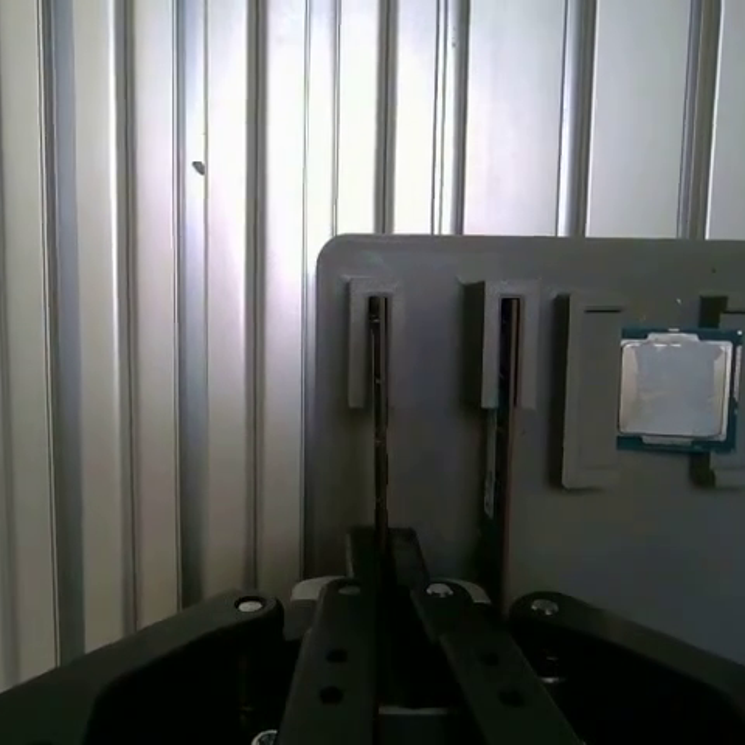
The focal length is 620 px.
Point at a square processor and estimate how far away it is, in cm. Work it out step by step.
Location: (679, 404)
Endpoints: (677, 450), (681, 329)
Apparent size = √((681 - 677)² + (450 - 329)²) = 121 px
Physical size ≈ 3.6 cm
Distance from the camera = focal length × physical size / apparent size = 620 × 3.6 / 121 = 18.4 cm
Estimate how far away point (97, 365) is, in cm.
19.0
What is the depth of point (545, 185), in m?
0.189
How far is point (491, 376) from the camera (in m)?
0.166
